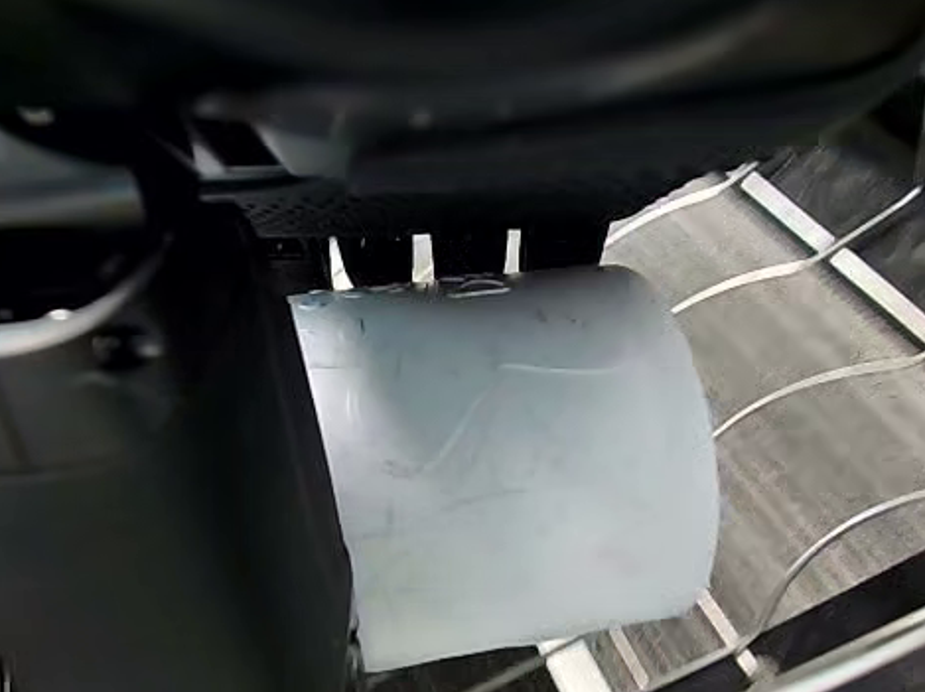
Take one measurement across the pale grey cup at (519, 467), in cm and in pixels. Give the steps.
Physical size ≈ 5.7 cm
Endpoints: (487, 279), (549, 640)
Apparent size = √((549 − 487)² + (640 − 279)²) = 366 px
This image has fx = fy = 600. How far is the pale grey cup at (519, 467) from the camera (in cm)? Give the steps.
Depth = focal length × physical size ÷ apparent size = 600 × 5.7 ÷ 366 = 9.3 cm
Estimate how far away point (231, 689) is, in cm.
5.7
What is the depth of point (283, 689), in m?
0.062
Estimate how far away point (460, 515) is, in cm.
8.5
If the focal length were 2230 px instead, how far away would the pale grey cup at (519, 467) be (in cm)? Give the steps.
Depth = focal length × physical size ÷ apparent size = 2230 × 5.7 ÷ 366 = 34.7 cm
